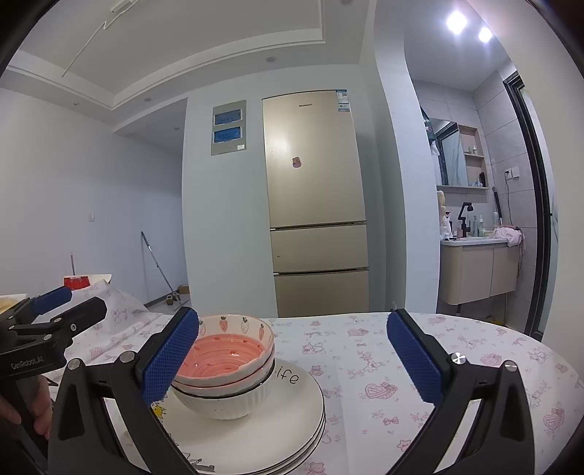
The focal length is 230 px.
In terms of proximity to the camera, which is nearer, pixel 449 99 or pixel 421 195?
pixel 421 195

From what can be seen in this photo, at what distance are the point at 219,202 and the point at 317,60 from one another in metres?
1.571

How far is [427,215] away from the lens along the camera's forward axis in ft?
3.759

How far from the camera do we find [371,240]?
5.420ft

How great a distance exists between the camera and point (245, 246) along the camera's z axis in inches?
69.93

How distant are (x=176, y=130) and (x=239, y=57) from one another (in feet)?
5.136

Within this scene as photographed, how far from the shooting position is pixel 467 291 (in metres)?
1.126

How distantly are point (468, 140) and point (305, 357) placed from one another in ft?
7.270

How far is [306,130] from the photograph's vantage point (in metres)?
1.141

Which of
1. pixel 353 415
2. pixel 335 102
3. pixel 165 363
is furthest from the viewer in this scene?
pixel 335 102

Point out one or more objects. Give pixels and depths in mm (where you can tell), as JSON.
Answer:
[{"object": "washbasin cabinet", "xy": [475, 270], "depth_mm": 1100}, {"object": "table", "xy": [402, 365]}, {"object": "uppermost bowl", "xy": [234, 351], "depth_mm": 243}]

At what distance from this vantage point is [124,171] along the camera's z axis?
2.266 metres

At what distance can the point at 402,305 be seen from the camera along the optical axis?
1268 millimetres

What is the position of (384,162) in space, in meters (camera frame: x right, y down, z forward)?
(0.674, -0.592, 1.451)

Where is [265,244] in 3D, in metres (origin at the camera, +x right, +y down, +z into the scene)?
(-0.204, 0.003, 1.753)

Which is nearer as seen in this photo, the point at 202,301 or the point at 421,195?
the point at 421,195

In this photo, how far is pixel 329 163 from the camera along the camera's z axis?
3.738ft

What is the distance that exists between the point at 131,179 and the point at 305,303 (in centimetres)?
284.1
